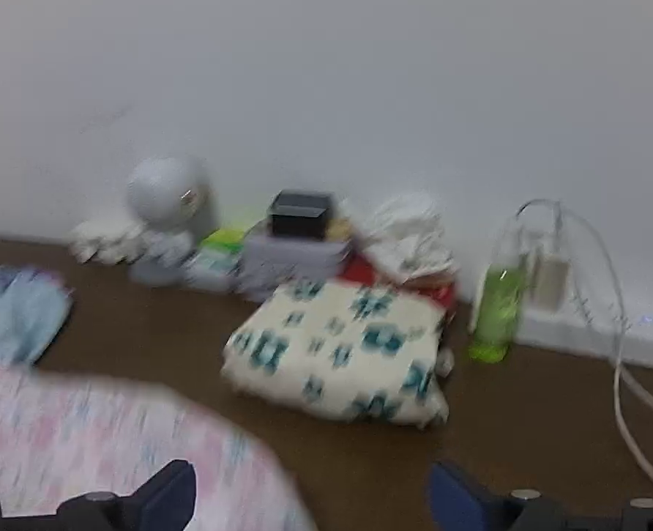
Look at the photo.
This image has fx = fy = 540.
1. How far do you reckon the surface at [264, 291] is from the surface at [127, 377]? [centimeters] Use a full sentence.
The segment joining the surface at [264, 291] and the surface at [127, 377] has a length of 17.1 centimeters.
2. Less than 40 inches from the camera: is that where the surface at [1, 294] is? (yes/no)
Yes.
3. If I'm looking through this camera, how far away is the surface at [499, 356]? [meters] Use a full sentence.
From where the picture was taken, the surface at [499, 356] is about 0.467 meters away.
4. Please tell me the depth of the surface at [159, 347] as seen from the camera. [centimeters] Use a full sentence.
The surface at [159, 347] has a depth from the camera of 46.5 centimeters.
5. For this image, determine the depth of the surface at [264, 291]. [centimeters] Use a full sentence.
From the viewpoint of this photo, the surface at [264, 291] is 54.5 centimeters away.
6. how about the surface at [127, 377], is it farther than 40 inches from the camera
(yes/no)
No.
